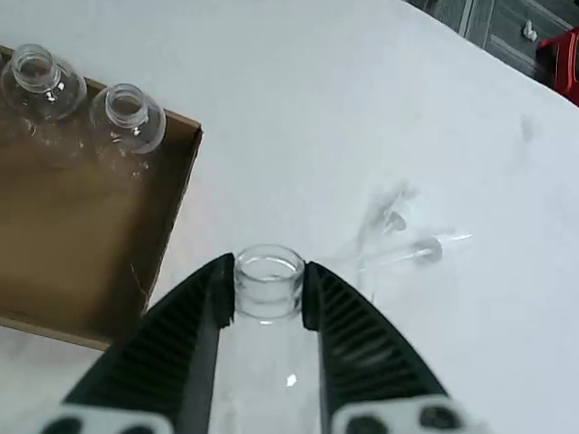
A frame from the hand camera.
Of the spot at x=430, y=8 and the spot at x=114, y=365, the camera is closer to the spot at x=114, y=365.
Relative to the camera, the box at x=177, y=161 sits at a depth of 34.5 cm.
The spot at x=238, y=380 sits 32.7 cm from the camera.
